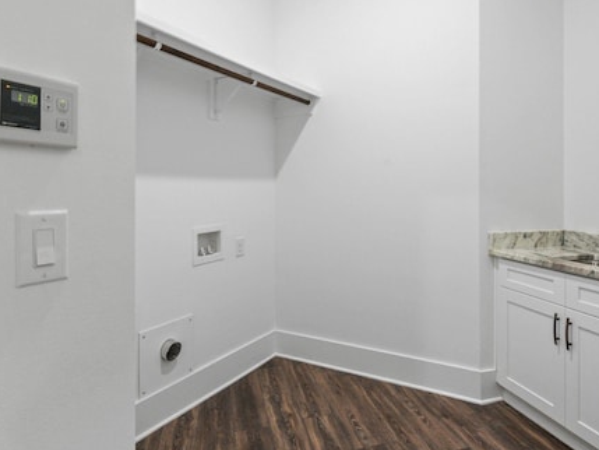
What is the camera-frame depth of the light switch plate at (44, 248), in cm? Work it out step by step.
Opposite edges: (41, 210), (41, 283)
True size across the view ≈ 12.7 cm
Size in the image = 283 − 210 = 73 px
Focal length ≈ 420 px
Distance from the camera = focal length × true size ÷ size in the image = 420 × 12.7 ÷ 73 = 73.1 cm
